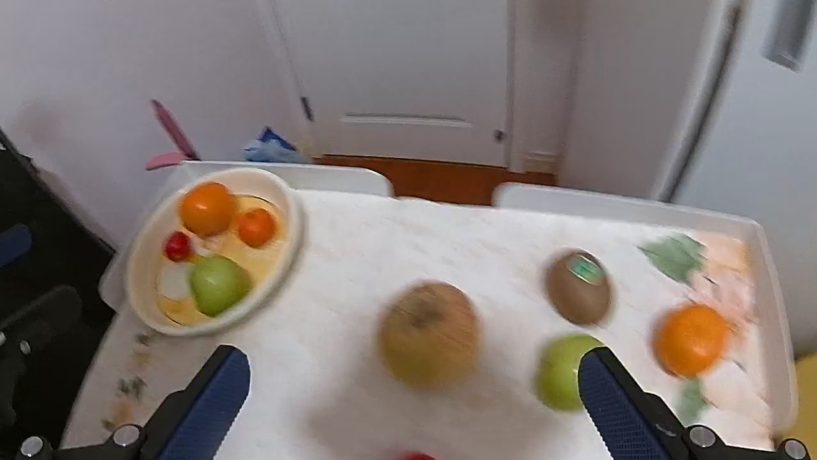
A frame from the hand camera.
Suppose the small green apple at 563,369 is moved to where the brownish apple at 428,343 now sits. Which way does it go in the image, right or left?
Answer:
left
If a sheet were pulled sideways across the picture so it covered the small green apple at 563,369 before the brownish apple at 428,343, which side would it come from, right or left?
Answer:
right
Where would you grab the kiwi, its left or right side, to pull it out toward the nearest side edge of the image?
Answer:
right
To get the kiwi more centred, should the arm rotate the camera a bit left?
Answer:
no
